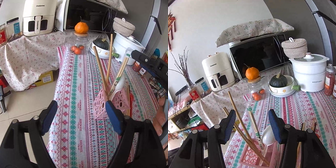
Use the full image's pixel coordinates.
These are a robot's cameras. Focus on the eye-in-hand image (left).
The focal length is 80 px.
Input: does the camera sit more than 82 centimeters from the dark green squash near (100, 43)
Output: no
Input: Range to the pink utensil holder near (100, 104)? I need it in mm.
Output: The depth is 211 millimeters.
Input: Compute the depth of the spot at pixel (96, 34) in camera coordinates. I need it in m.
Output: Roughly 0.596 meters from the viewpoint.
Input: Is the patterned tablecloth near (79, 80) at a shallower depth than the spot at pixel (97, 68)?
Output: yes
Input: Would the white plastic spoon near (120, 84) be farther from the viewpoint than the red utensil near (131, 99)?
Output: no
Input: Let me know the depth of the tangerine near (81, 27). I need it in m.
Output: Roughly 0.347 meters from the viewpoint.
